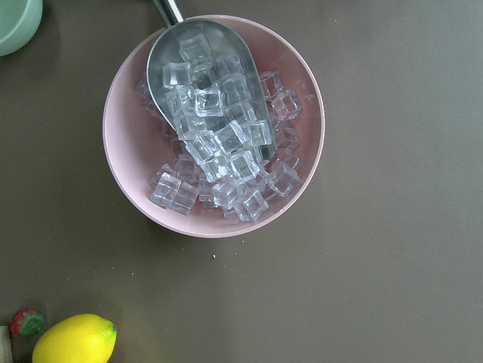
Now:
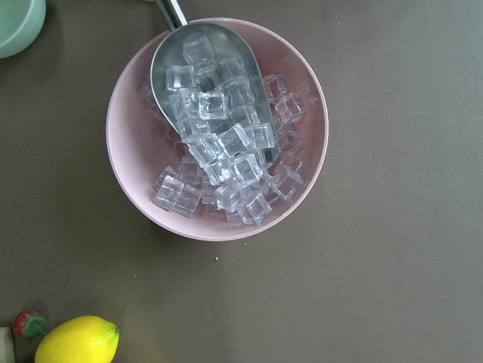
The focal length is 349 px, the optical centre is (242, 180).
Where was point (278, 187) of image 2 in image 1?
[275, 184]
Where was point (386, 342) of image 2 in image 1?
[383, 338]
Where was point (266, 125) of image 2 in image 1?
[262, 122]
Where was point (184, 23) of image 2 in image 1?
[180, 20]
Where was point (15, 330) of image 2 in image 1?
[12, 328]
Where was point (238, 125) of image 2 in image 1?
[234, 122]
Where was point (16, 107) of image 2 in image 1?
[13, 105]
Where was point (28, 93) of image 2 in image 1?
[25, 91]
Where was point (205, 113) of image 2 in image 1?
[202, 109]
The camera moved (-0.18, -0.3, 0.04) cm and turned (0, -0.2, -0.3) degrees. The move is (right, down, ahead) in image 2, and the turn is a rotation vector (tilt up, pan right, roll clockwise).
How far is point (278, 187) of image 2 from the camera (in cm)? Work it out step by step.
Match in image 1: (275, 184)
Lens distortion: small
Corrected for the turn = (275, 184) rotated by (0, 0.2, 0.3) degrees = (276, 184)
Shift in y = 184 - 187 = -3 px, too small to triangulate
Depth by eye: about 32.4 cm
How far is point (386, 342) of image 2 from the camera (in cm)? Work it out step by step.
Match in image 1: (383, 338)
Lens distortion: small
Corrected for the turn = (383, 338) rotated by (0, 0.2, 0.3) degrees = (384, 339)
Shift in y = 339 - 342 = -3 px, too small to triangulate
Depth by eye: about 38.6 cm
